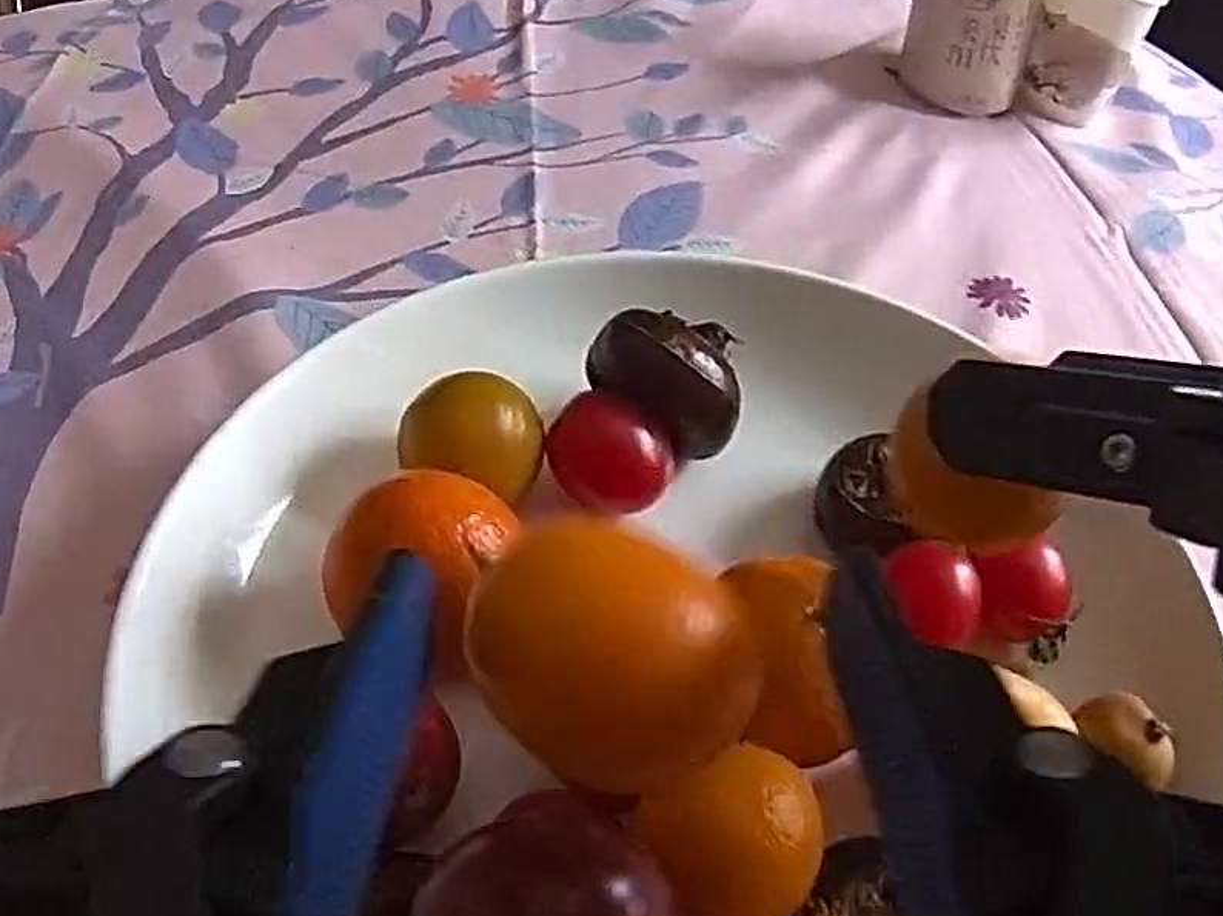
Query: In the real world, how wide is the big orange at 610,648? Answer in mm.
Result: 47 mm
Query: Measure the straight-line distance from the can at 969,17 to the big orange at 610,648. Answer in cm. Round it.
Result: 39 cm
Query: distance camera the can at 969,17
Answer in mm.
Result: 423 mm
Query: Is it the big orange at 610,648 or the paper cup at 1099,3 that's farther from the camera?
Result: The paper cup
